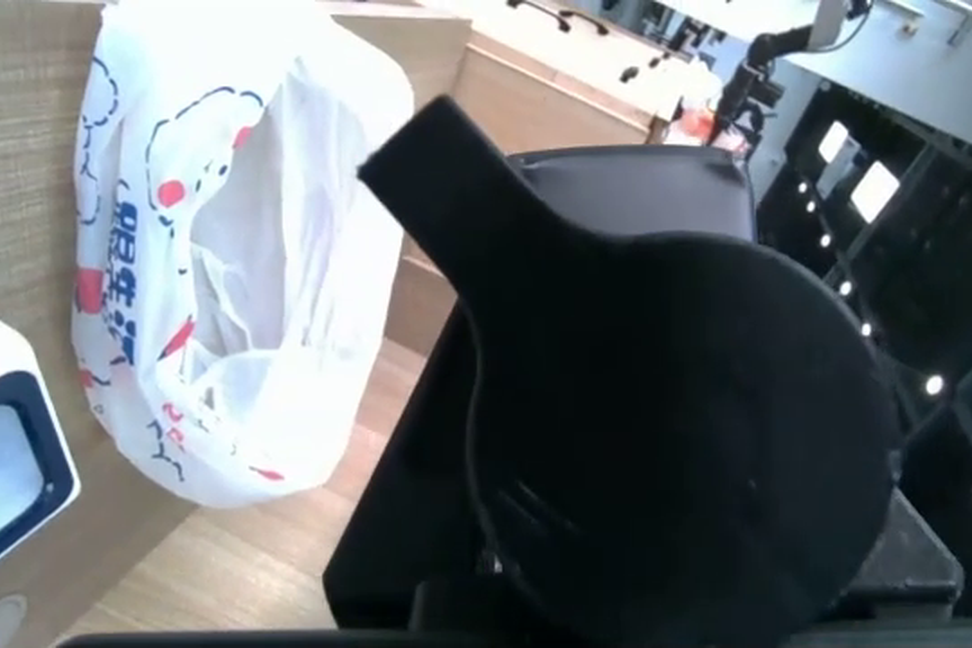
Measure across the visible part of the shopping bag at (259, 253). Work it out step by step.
Real size ~ 21.4 cm
Edge pixels: (76, 238), (397, 265)
Size in pixels = sqrt((397 - 76)**2 + (265 - 238)**2) = 322 px
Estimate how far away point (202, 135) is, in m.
0.27
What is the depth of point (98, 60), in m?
0.27
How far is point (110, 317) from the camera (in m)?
0.32
